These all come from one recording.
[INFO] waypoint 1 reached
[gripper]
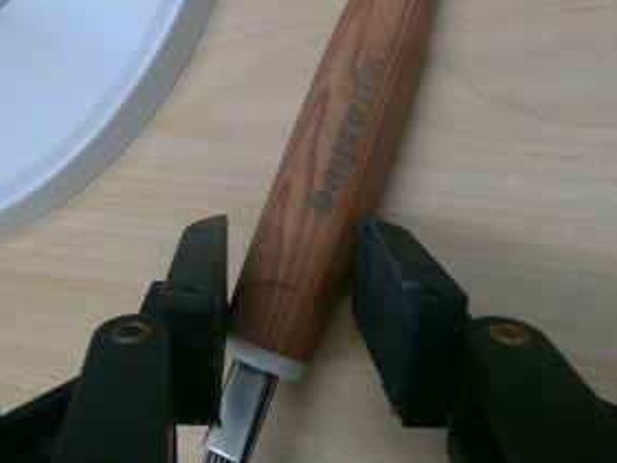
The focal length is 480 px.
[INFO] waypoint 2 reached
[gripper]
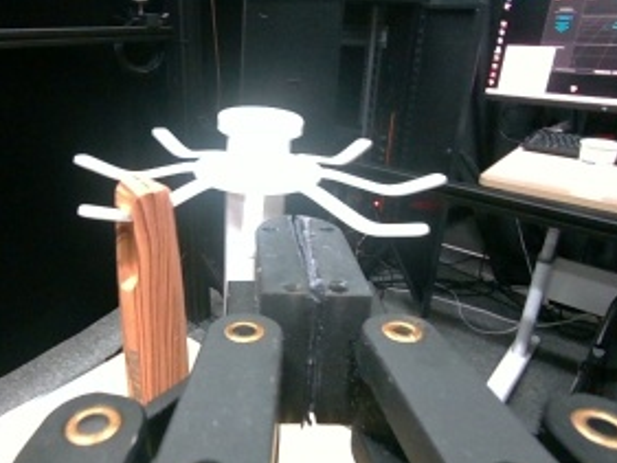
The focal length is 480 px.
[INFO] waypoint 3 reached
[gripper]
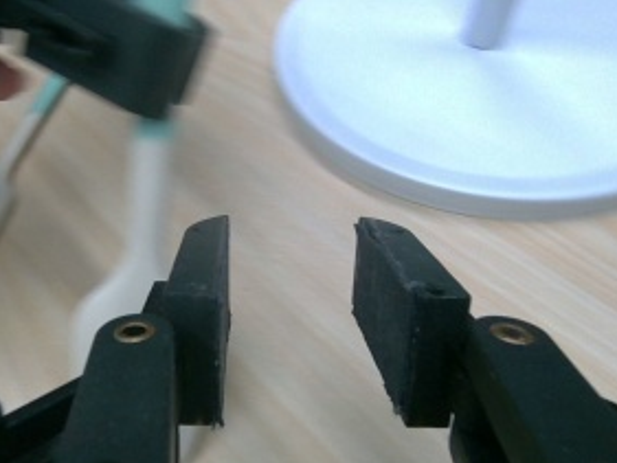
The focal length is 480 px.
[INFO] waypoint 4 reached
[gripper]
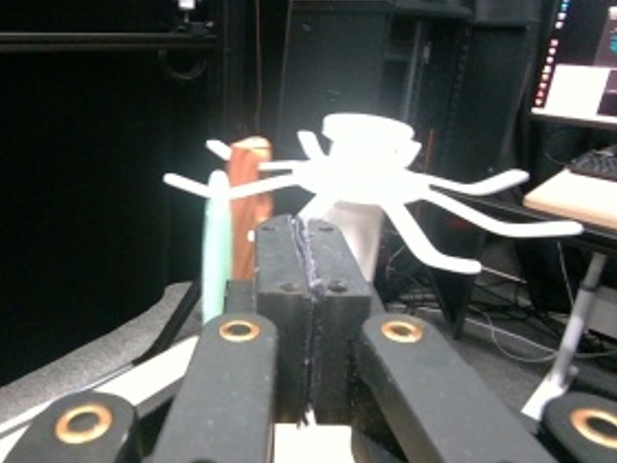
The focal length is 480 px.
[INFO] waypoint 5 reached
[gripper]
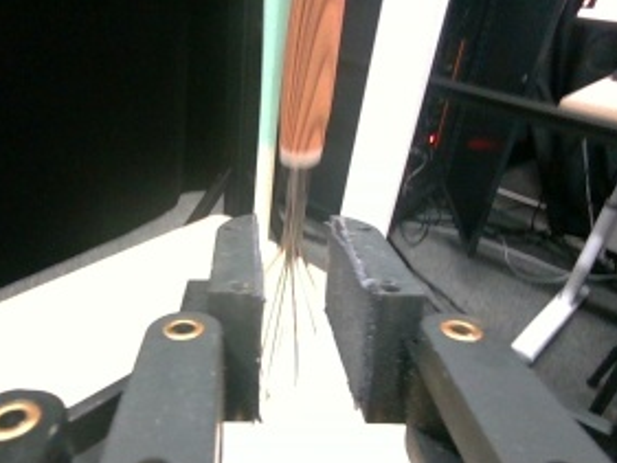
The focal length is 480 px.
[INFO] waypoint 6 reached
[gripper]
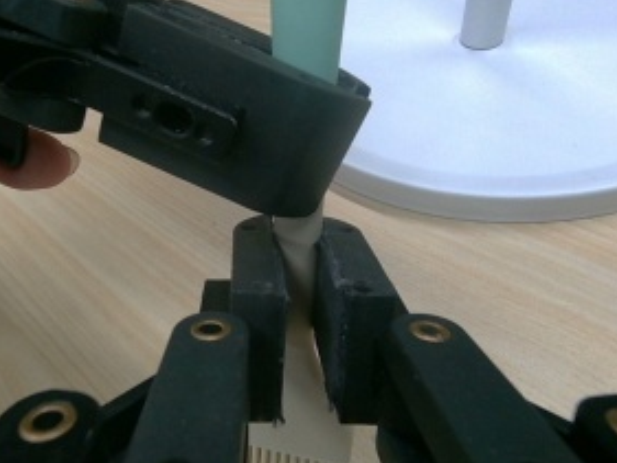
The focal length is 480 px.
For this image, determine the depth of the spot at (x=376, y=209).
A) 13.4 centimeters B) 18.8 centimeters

B

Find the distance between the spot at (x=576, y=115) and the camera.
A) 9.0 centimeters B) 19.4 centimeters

B

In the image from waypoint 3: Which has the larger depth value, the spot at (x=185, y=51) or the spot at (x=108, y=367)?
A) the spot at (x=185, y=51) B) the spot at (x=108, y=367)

A

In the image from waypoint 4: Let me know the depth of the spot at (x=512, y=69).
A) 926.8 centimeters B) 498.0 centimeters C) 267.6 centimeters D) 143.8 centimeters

D

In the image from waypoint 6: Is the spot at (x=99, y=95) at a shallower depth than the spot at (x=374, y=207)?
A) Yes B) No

A

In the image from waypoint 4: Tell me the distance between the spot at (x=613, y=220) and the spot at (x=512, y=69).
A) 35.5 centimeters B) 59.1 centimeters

B

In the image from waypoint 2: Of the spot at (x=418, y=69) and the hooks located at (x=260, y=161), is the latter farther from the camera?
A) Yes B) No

B

